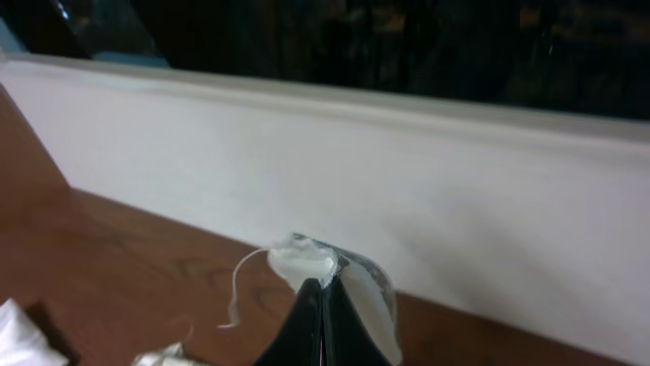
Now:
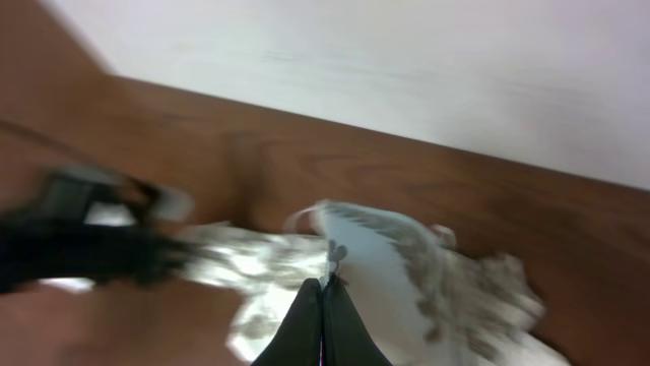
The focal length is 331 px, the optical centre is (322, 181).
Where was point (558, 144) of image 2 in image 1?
[469, 292]
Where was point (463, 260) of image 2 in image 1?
out of view
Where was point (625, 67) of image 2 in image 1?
[503, 240]
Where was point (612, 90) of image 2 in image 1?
[499, 255]
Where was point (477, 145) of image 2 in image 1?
[407, 287]
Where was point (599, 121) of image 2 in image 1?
[495, 276]
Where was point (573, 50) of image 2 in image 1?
[467, 223]
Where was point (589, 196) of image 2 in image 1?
[500, 340]
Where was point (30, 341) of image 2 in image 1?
out of view
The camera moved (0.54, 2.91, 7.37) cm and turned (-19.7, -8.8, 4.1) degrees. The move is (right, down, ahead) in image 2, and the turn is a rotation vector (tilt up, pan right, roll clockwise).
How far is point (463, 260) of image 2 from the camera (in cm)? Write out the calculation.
In image 1: out of view, so can't triangulate
Depth by eye ≈ 47.6 cm
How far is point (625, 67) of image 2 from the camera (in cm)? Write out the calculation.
In image 1: (503, 240)
Lens distortion: small
Corrected for the turn = (503, 240) rotated by (19.7, 8.8, -4.1) degrees = (577, 108)
Shift in x = 577 − 625 = -48 px
Pixels from centre = 577 − 322 = 255 px
Depth = (focal length × move right − pixels from centre × move ahead) / shift = (331 × 0.54 − 255 × 7.37) / (-48) = (178.74 − 1879.35) / (-48) = -1700.61 / (-48) = 35.4 cm
